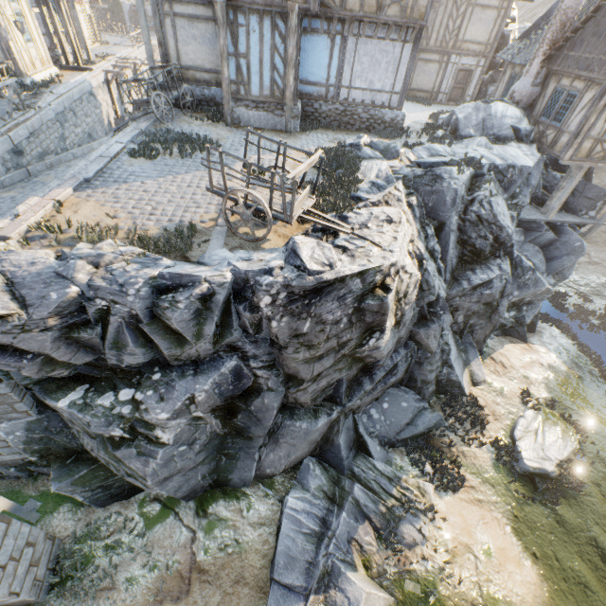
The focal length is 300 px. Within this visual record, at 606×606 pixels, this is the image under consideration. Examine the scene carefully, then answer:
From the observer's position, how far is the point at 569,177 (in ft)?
51.0

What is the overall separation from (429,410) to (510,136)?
13982 mm

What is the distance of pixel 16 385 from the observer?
6.43 m

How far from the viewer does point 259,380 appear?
6871 millimetres

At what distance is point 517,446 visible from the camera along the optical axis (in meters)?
11.9

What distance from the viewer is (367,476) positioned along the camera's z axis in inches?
385

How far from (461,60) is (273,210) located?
2408 centimetres

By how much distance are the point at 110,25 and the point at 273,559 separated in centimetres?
5993

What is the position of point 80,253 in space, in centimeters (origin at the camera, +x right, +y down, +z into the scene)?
(-393, -88, 536)

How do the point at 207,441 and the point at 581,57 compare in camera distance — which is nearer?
the point at 207,441

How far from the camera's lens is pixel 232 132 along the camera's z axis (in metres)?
12.9

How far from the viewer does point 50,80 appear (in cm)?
1614

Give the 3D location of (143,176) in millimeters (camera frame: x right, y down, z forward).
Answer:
(-4677, -3706, 8883)

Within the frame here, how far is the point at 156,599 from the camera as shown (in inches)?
279

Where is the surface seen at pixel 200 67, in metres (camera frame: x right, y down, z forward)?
(-4.76, -10.90, 14.03)

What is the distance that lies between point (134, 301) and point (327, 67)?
45.2ft

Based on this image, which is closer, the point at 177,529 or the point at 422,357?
the point at 177,529

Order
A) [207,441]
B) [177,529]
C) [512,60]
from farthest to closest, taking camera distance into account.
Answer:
[512,60] > [177,529] > [207,441]

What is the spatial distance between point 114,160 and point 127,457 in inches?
341

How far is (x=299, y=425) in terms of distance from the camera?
8148 millimetres

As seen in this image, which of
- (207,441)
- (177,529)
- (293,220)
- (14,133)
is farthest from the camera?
(14,133)

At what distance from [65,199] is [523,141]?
19.5 m

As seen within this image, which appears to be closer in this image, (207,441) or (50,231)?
(50,231)
